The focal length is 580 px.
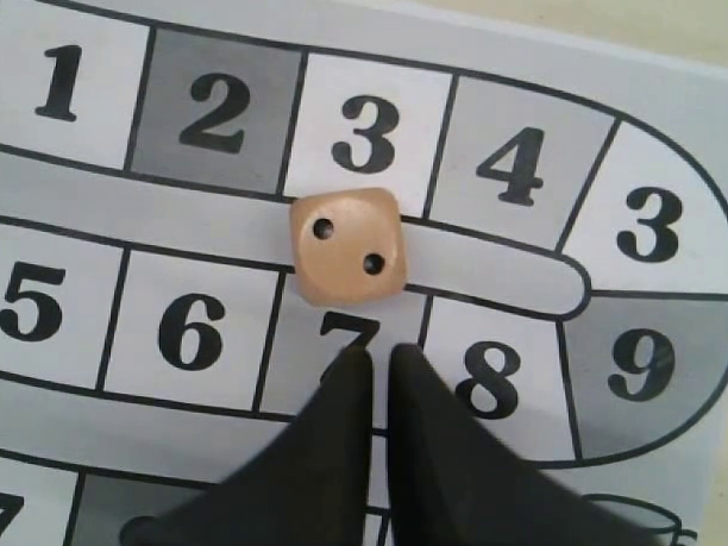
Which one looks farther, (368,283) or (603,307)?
(603,307)

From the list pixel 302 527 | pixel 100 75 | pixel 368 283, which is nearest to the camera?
pixel 302 527

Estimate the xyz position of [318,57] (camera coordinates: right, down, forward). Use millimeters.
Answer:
(-14, -66, 177)

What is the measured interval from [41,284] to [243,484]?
13.9 cm

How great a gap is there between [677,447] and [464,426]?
132mm

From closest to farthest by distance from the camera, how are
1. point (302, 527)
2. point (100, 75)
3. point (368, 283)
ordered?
point (302, 527) → point (368, 283) → point (100, 75)

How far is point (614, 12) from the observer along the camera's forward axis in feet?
0.592

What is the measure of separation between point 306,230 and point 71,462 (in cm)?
10.3

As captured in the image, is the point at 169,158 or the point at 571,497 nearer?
the point at 571,497

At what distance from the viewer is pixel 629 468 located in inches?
7.24

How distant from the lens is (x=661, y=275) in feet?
0.595

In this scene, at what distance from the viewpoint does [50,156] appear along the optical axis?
0.176m

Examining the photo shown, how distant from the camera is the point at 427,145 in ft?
0.586

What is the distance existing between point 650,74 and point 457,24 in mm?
61

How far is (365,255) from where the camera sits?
5.96 inches

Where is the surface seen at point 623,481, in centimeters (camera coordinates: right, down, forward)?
(8.0, 6.4, 18.4)

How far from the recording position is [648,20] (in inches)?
7.12

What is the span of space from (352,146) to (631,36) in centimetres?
9.2

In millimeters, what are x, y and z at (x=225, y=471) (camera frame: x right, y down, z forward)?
(-42, 60, 181)

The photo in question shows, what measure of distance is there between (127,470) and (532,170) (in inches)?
6.01

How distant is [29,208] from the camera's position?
176 mm

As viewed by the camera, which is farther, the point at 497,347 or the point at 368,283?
the point at 497,347

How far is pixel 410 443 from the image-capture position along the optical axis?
86 mm
